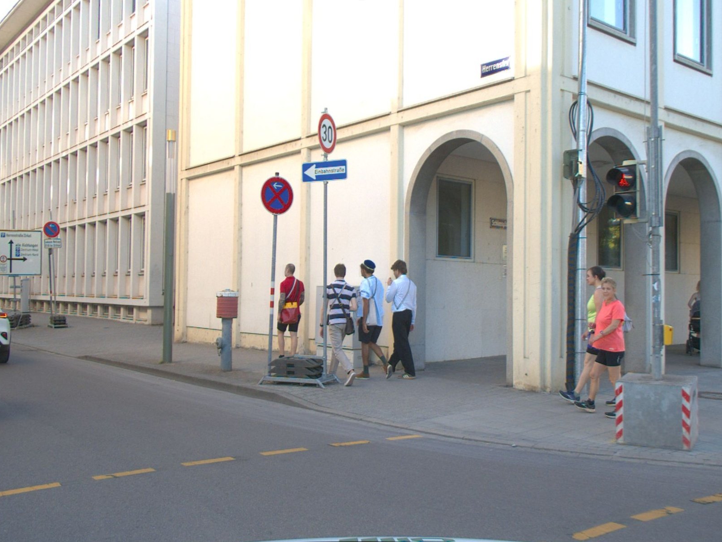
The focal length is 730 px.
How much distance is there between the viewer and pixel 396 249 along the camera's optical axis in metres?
12.7

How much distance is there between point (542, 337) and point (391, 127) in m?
4.61

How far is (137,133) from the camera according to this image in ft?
89.7

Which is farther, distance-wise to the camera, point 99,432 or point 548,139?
point 548,139

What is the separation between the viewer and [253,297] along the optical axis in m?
16.7

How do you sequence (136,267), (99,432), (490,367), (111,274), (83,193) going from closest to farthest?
(99,432)
(490,367)
(136,267)
(111,274)
(83,193)

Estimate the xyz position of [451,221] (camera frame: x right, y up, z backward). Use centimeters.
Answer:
(224, 116, -1808)

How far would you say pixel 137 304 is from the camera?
2684 centimetres

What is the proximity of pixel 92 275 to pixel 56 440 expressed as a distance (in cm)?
2555

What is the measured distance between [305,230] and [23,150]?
104 feet

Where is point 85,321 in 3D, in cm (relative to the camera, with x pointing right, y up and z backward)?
(-1100, -193, -2908)

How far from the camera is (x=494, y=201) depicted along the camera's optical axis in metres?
14.7

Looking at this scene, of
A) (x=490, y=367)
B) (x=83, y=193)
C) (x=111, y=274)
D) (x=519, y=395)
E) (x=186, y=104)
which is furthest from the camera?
(x=83, y=193)

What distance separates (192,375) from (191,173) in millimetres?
7690

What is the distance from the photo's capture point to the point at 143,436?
7.48 metres

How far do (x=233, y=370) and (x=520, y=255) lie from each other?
18.1 feet

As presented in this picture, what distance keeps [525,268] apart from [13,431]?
22.6 ft

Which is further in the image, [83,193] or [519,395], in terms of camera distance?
[83,193]

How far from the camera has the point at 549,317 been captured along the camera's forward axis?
1029cm

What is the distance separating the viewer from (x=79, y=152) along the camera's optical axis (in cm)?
3240

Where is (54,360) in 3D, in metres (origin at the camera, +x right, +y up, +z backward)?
(-6.86, -1.91, -16.33)

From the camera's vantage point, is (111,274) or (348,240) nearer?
(348,240)

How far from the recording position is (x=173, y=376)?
13220 mm
